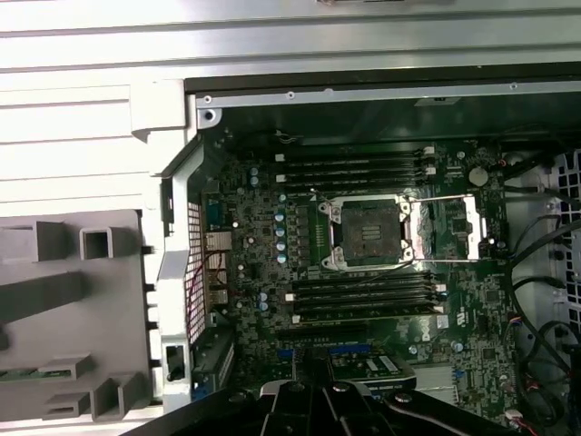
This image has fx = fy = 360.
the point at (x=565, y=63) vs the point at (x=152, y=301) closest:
The point at (x=565, y=63).
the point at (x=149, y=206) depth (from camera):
0.227 m.
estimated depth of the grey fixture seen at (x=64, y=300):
0.344 m.
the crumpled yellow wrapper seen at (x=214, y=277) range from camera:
No crumpled yellow wrapper in this image.
